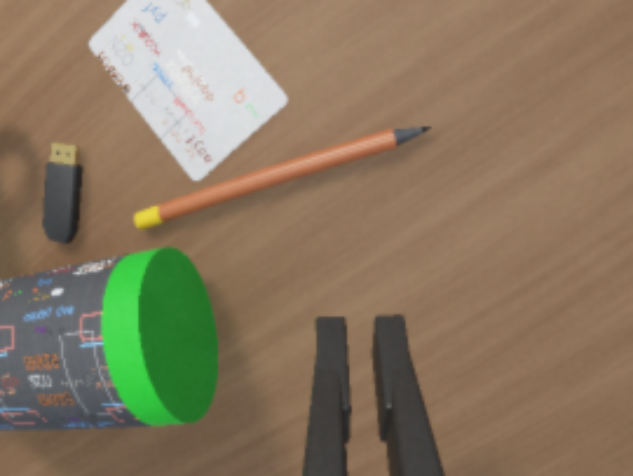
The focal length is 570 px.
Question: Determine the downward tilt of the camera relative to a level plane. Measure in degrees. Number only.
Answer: 76

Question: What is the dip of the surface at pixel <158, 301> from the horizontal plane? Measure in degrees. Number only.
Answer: 90

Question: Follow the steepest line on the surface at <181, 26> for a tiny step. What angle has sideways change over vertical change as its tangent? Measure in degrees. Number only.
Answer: 90

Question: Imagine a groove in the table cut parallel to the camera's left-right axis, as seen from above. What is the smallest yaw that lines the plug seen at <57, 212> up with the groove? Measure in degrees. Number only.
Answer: 81

